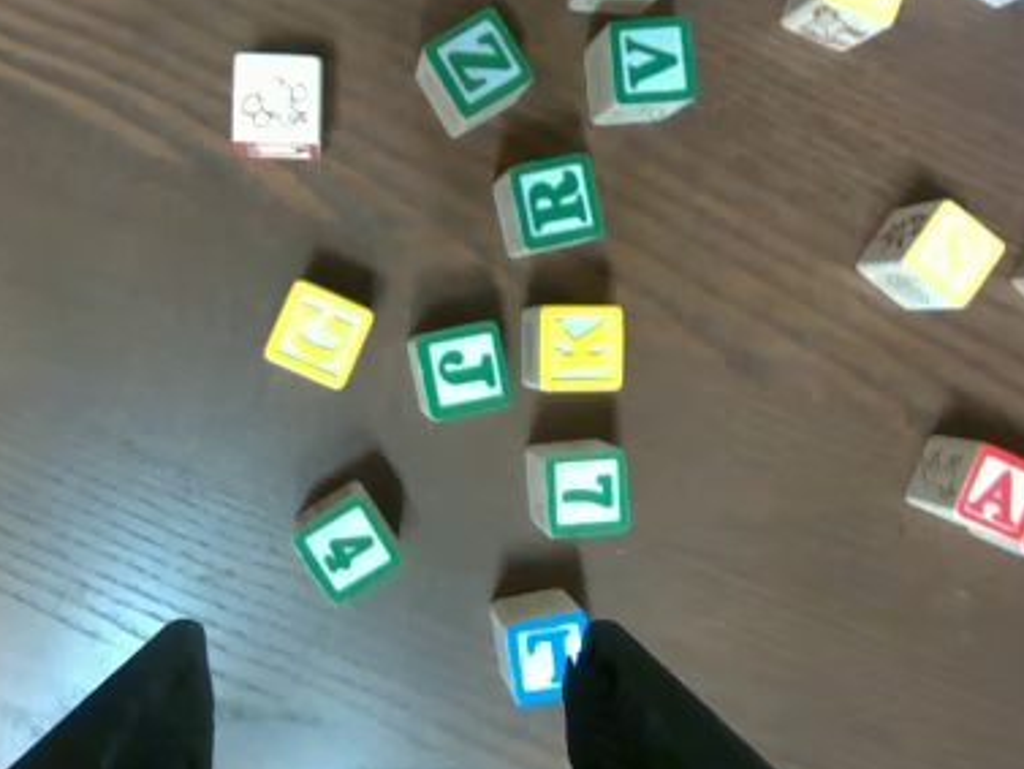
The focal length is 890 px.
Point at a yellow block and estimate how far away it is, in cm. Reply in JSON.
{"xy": [319, 332], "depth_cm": 30.7}
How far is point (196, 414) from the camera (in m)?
0.334
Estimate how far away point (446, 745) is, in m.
0.345
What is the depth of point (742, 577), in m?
0.351
